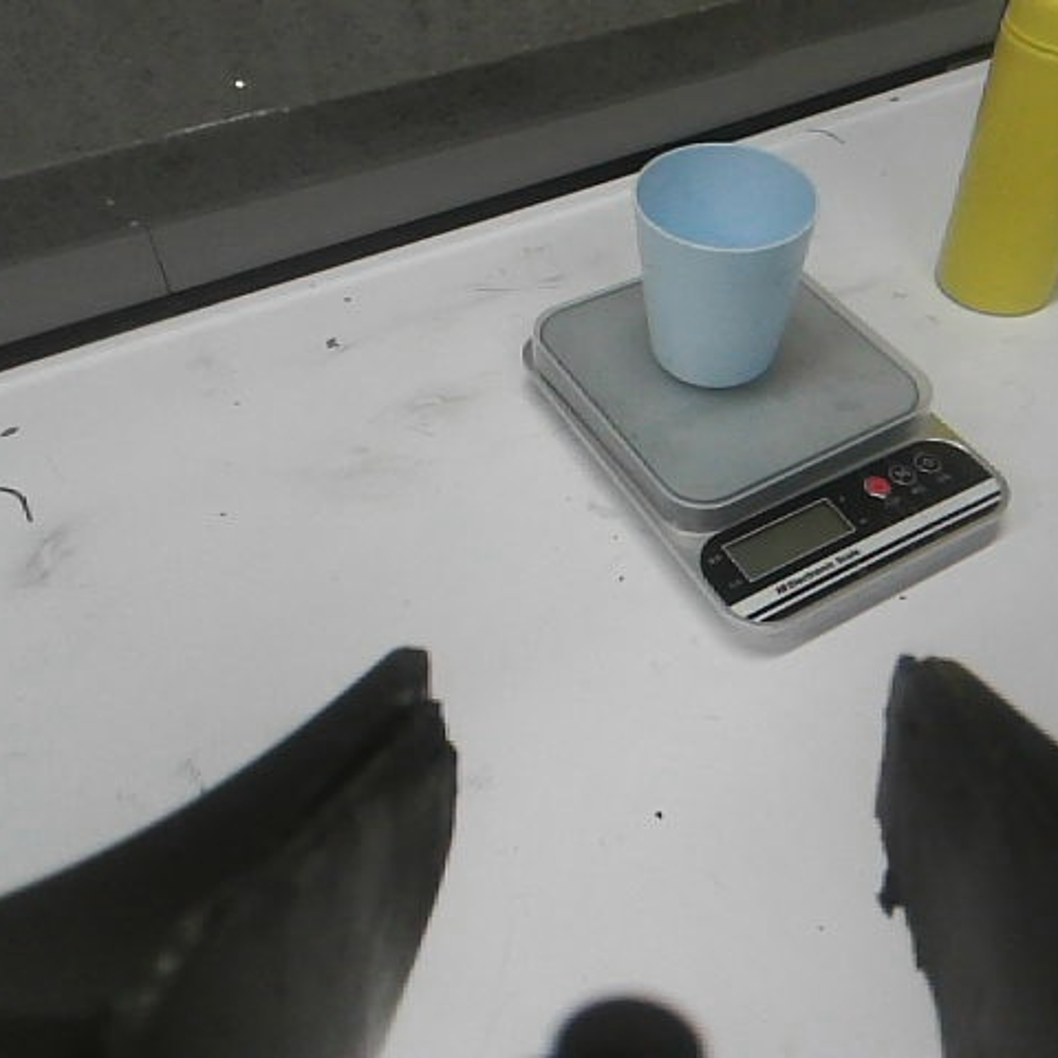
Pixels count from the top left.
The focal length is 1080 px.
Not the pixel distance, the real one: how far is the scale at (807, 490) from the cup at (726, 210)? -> 4.9 in
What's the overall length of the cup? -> 4.0 in
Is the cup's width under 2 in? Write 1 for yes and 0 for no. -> 0
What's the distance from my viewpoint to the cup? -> 18.3 in
